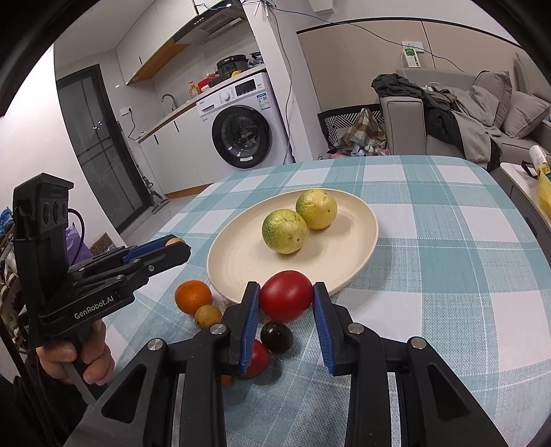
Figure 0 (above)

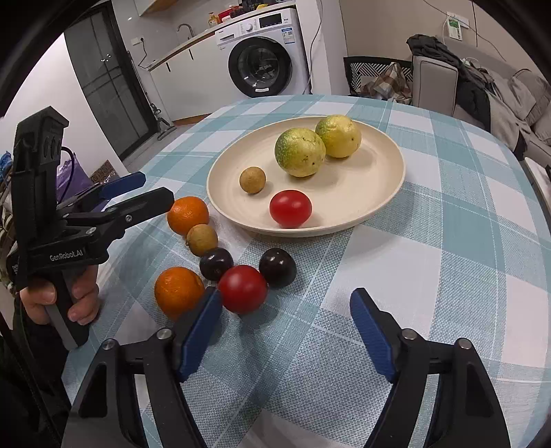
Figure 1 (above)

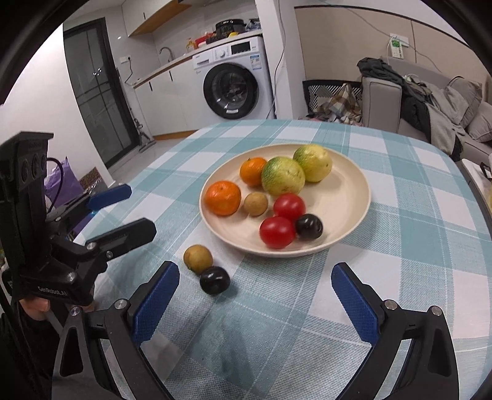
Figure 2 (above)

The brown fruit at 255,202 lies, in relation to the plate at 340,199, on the left side of it in the image.
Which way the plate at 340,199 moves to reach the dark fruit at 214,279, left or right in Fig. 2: left.
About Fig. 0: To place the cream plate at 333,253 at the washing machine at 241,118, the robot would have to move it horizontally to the left in the image.
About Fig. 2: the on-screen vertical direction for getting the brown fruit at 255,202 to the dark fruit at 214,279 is down
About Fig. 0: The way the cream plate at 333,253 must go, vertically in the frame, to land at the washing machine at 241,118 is up.
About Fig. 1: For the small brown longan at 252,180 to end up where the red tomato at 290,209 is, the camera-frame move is 3.6cm to the right, 3.5cm down and 3.9cm back.
